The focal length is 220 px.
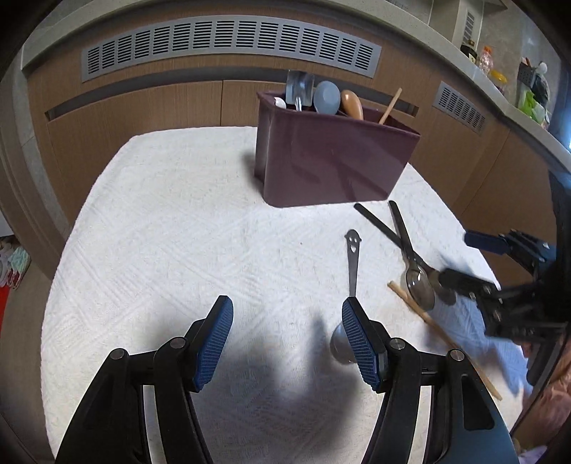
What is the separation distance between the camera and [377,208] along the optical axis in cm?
26.2

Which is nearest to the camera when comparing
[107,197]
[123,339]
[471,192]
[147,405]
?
[147,405]

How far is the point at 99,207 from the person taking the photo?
183 mm

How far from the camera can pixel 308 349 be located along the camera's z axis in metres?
0.138

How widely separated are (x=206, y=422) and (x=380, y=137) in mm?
278

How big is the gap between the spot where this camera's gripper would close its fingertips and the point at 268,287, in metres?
0.037

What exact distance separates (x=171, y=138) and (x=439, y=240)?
445 mm

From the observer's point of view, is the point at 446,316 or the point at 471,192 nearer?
the point at 446,316

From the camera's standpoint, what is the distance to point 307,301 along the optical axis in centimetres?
16.3

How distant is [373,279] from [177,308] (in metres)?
0.165

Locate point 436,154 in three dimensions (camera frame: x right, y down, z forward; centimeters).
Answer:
(44.4, -25.6, 49.9)

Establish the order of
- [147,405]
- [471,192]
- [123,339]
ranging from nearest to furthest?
[147,405], [123,339], [471,192]

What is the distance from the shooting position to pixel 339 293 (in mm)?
172

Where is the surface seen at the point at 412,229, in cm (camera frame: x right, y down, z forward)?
(16.2, -1.5, 24.7)

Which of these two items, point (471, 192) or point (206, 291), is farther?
point (471, 192)

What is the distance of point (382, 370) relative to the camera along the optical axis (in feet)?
0.207

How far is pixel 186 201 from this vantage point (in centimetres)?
21.3

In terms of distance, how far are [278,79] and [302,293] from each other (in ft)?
1.248

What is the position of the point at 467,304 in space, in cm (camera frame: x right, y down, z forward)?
(20.9, 7.3, 18.0)

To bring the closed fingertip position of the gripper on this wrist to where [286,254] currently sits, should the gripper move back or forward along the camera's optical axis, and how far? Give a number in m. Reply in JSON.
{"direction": "forward", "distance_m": 0.059}

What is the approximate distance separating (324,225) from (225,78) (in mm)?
330

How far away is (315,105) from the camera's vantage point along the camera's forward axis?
0.210m

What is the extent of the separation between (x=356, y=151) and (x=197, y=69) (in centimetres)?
32.3

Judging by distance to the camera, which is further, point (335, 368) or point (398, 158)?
point (398, 158)

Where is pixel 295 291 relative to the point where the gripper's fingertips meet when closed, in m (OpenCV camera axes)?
(0.008, 0.004, 0.037)

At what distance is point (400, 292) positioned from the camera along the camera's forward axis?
0.580 ft

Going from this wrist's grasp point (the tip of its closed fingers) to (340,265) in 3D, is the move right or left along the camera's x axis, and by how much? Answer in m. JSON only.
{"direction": "right", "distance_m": 0.049}
